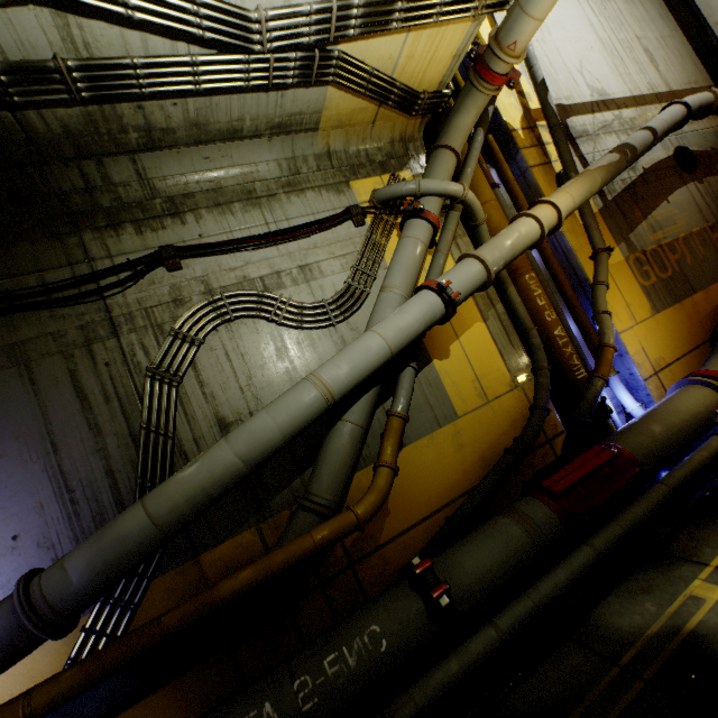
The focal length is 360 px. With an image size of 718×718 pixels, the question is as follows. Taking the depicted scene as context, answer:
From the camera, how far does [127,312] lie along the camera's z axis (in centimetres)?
476

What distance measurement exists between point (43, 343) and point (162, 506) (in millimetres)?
2776

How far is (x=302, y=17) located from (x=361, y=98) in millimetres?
1754

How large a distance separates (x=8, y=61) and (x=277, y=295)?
3413mm

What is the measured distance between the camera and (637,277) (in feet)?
26.3

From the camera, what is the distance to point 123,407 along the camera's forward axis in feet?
14.7

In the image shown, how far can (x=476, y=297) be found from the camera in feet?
21.5

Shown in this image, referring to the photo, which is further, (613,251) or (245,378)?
(613,251)

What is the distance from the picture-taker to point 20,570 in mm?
3844

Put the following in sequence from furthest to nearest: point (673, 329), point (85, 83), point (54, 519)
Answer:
1. point (673, 329)
2. point (54, 519)
3. point (85, 83)

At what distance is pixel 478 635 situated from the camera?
3.52 metres

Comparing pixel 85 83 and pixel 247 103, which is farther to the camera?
pixel 247 103

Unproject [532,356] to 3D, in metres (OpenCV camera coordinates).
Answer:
(3.09, -0.05, 6.40)

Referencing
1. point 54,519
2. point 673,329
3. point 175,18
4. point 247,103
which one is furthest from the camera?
point 673,329

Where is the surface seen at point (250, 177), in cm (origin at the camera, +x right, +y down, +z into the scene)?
(-174, -290, 575)

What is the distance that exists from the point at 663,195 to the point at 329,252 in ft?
29.9

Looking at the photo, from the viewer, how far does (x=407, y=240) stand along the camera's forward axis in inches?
218

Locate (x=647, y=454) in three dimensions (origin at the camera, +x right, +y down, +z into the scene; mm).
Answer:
(4149, 1378, 5156)

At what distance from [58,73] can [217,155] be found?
203 centimetres

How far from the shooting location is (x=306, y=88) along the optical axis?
504 centimetres

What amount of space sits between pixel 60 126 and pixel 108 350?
2.63 meters

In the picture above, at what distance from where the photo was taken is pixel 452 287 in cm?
491

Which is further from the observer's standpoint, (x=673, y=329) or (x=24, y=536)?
(x=673, y=329)
